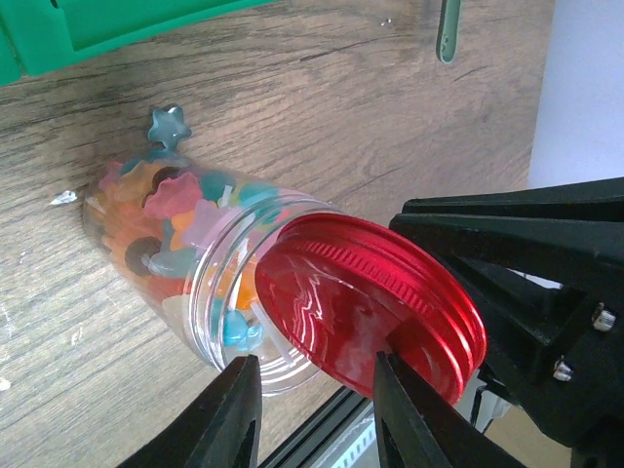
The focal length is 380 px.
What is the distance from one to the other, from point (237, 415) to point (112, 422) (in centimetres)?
19.2

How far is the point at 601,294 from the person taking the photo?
8.8 cm

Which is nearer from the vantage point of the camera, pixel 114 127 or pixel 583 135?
pixel 114 127

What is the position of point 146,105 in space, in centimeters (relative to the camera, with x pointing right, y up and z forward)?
(-8.1, 6.3, 18.1)

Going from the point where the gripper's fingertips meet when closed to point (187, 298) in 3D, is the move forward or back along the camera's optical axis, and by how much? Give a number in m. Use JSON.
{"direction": "forward", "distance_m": 0.019}

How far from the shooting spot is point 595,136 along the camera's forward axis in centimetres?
54.0

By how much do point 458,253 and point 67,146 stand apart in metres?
0.16

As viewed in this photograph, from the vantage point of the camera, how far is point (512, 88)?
45.3 cm

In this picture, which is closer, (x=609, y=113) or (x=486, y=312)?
(x=486, y=312)

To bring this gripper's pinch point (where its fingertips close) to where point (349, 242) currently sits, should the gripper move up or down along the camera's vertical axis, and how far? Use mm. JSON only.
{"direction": "up", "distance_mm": 34}

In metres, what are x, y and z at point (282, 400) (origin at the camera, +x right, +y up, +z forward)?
(-0.028, -0.137, 0.320)

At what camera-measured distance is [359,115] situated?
28.4cm

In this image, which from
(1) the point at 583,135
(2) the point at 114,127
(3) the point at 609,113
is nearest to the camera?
(2) the point at 114,127

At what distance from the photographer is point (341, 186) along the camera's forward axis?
0.963ft

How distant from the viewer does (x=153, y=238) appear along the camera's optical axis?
0.13 m

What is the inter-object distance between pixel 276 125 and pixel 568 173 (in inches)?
21.59

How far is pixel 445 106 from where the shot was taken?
362mm

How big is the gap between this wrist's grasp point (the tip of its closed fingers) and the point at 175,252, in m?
0.06

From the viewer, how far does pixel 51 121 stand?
0.516ft

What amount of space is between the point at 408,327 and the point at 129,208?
11.4cm

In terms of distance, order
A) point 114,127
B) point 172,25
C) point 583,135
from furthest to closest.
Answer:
point 583,135, point 114,127, point 172,25

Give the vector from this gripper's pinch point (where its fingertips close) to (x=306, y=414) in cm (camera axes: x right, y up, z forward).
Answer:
(-0.9, -13.0, 25.7)

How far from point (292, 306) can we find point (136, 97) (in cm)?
13.5

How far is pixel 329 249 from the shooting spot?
8.8 centimetres

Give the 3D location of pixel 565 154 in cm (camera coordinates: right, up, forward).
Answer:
(38.3, 12.7, 57.9)

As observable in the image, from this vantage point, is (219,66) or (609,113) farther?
(609,113)

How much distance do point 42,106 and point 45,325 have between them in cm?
9.9
